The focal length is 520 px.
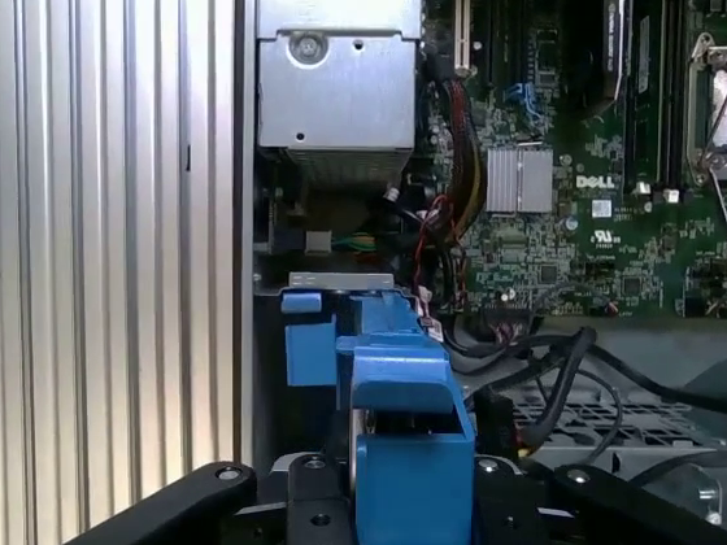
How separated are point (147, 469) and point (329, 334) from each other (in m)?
0.236

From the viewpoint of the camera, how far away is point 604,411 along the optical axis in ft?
1.120

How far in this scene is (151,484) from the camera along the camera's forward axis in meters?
0.364

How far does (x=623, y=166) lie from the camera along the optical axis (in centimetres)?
35.5

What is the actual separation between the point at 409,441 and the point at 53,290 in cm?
34.3

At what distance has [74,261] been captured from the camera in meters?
0.358

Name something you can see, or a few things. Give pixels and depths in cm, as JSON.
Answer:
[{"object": "perforated cage wall", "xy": [606, 415], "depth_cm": 33.2}, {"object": "carrier", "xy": [410, 445], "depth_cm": 10.3}]

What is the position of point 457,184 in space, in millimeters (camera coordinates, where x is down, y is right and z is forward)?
(-48, 52, 286)

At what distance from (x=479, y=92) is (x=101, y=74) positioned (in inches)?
10.45

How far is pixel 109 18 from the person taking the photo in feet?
1.173

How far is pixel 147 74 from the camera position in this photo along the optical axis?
1.188 ft

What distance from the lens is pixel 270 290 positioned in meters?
0.221

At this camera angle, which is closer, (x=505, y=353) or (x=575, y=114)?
(x=575, y=114)

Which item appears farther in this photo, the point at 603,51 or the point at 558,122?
the point at 558,122

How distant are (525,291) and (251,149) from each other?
0.228 meters

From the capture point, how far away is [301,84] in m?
0.203

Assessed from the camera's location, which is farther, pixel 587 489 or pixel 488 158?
pixel 488 158

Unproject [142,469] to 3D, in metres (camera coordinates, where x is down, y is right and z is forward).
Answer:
(0.143, -0.160, 0.363)
